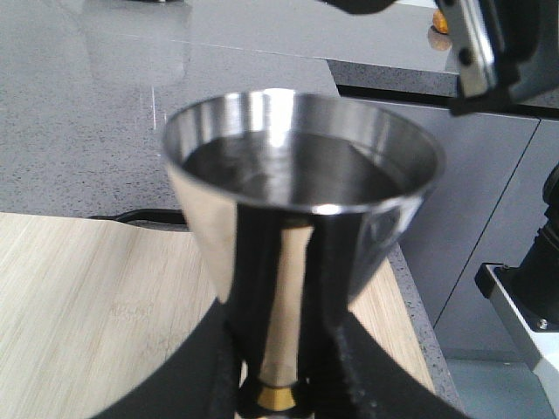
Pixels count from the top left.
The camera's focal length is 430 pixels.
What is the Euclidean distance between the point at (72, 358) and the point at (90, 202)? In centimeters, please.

~14.7 centimeters

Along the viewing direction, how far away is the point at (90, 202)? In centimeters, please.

About 32.0 centimeters.

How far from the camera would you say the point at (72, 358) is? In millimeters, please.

Maybe 198 millimeters.

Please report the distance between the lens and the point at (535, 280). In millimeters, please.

419 millimeters or so.

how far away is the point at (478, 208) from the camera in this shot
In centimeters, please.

About 90.3 centimeters from the camera.

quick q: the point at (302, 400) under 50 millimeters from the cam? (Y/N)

N.

